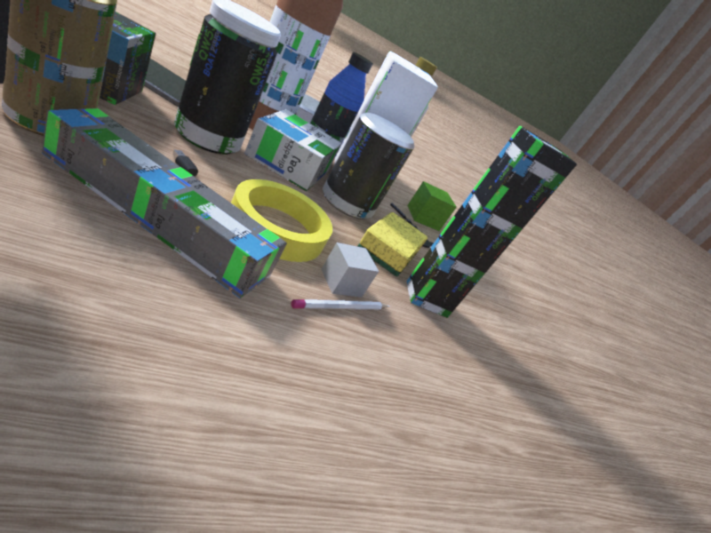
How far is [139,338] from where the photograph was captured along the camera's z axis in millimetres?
257

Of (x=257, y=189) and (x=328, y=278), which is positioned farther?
(x=257, y=189)

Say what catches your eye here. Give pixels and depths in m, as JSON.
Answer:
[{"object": "sponge", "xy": [393, 242], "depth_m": 0.466}, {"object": "box", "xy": [488, 221], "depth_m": 0.389}, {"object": "plug", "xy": [185, 163], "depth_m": 0.419}]

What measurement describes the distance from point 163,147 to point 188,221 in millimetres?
172

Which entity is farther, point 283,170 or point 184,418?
point 283,170

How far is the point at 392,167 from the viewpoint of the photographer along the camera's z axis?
49.7 cm

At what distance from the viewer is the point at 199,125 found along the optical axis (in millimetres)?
459

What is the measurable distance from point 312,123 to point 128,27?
23.4 cm

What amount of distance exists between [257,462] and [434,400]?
0.16 m

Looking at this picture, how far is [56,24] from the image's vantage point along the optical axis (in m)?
0.31

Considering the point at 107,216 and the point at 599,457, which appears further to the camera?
the point at 599,457

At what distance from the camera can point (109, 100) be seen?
1.496ft

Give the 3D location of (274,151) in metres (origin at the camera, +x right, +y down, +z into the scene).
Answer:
(-0.097, -0.137, 0.511)

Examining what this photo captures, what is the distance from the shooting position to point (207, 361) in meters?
0.27

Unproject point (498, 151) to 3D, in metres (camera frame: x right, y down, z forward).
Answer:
(0.530, -0.427, 1.591)

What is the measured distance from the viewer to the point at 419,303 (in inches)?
17.39

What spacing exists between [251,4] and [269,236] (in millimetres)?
1396

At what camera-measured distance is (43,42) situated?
12.45 inches
